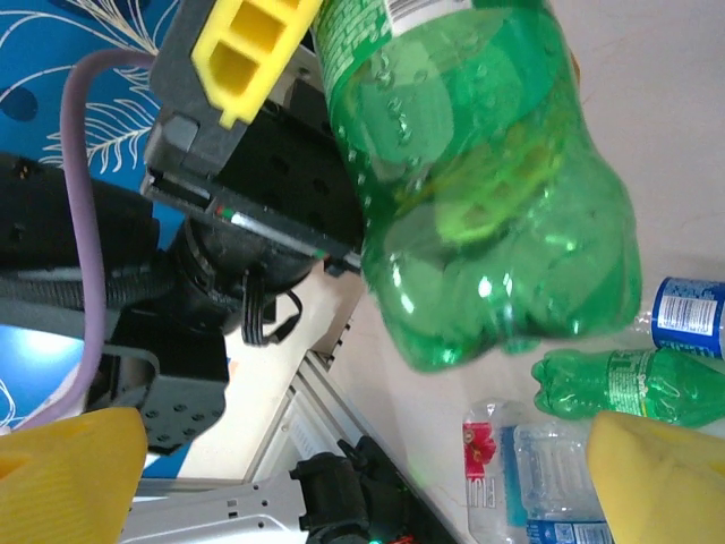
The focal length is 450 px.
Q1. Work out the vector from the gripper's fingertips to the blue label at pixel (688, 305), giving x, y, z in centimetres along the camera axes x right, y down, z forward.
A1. (23.2, -1.0, 22.0)

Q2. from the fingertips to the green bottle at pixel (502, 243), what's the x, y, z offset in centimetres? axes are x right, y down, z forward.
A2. (2.7, -3.9, -0.6)

